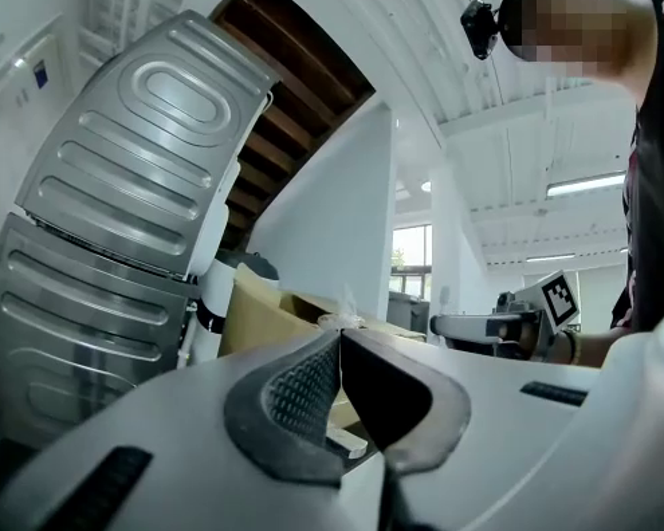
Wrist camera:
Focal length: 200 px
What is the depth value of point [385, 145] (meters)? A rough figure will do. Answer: 1.21 m
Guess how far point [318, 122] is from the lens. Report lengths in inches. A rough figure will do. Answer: 55 in
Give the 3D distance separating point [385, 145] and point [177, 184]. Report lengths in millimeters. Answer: 1270 mm
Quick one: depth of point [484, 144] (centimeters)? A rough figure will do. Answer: 156 cm
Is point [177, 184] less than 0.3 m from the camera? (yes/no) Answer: no
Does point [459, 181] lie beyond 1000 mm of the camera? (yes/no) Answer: yes
